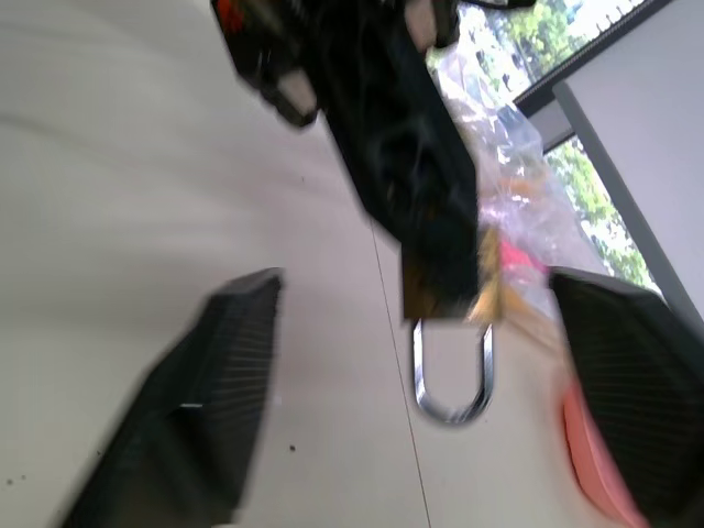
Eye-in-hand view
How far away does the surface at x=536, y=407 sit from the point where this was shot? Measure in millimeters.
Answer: 373
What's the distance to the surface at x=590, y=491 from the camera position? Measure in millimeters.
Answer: 354
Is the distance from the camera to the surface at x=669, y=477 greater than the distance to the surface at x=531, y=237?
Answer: no
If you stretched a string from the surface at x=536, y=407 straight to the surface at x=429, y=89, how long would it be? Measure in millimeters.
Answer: 358
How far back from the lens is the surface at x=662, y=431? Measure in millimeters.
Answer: 65
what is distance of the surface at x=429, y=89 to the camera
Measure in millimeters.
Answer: 89
